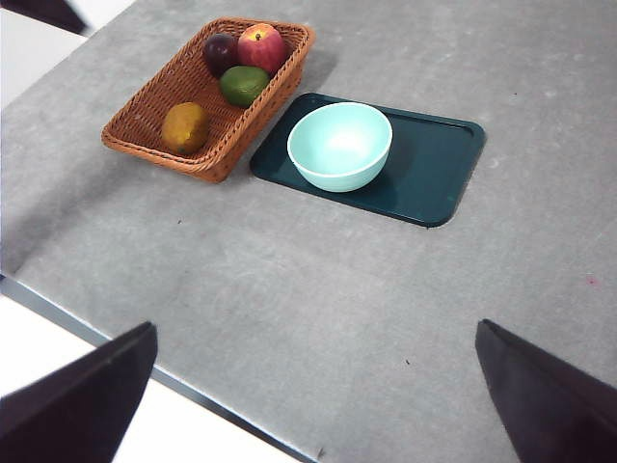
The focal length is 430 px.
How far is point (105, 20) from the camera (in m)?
0.893
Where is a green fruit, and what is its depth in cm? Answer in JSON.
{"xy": [244, 85], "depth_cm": 58.9}
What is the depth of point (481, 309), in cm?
41.1
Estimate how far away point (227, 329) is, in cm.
44.5
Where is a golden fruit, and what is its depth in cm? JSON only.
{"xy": [185, 126], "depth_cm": 56.4}
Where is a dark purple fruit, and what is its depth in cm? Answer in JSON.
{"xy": [222, 50], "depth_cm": 63.0}
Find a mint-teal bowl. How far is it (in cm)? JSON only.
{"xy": [339, 145], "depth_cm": 54.4}
